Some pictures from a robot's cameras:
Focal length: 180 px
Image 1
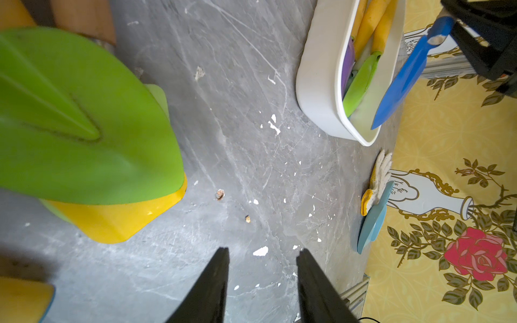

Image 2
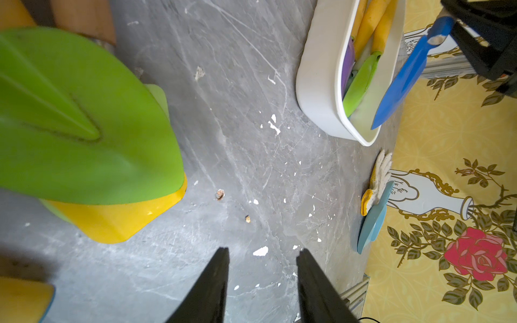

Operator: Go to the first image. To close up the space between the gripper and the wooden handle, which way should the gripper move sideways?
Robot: left
